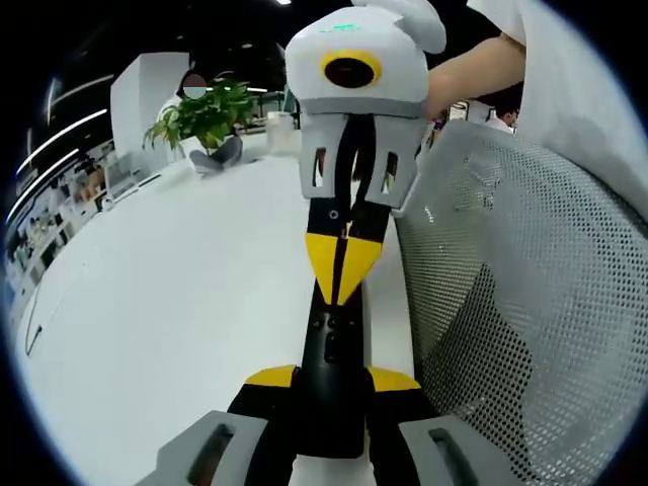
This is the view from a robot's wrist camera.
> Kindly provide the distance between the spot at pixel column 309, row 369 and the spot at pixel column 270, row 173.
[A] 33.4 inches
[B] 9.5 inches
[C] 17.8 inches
[C]
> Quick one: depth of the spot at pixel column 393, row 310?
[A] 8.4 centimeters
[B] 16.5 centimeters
[B]
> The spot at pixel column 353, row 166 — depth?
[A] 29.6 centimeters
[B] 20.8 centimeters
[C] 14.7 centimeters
[C]
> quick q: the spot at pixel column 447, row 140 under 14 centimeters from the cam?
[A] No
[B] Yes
[A]
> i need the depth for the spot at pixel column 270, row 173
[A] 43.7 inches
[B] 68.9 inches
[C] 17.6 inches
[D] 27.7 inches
[C]
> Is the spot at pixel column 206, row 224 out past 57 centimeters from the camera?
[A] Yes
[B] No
[B]
